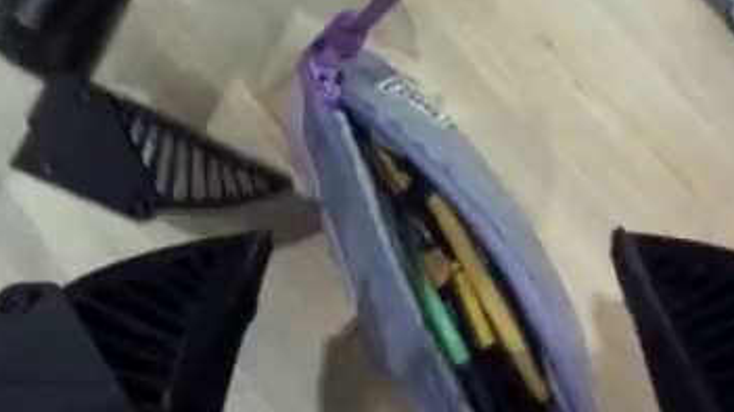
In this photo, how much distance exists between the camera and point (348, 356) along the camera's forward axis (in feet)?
1.310

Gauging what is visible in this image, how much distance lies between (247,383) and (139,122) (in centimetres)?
15.9

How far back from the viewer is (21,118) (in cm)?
45.0

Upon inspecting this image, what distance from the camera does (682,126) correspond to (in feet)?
1.303

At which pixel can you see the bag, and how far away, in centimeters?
[456,304], 36.4 centimeters

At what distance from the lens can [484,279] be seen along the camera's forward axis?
14.18 inches

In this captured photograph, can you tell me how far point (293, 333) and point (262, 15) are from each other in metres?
0.181

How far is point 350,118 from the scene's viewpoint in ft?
1.079

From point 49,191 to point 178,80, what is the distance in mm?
93

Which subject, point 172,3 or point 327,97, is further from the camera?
point 172,3

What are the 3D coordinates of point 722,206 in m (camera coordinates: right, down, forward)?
(0.186, 0.000, 0.387)

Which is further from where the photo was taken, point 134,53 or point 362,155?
point 134,53

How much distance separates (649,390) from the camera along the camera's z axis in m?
0.375

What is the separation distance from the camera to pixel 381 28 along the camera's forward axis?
43.1cm

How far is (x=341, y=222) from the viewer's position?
36.2 centimetres

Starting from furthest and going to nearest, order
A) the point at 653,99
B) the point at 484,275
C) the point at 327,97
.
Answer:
the point at 653,99, the point at 484,275, the point at 327,97

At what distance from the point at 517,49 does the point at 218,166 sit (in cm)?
18.7

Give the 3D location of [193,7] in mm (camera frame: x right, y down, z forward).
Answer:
(-100, -115, 449)
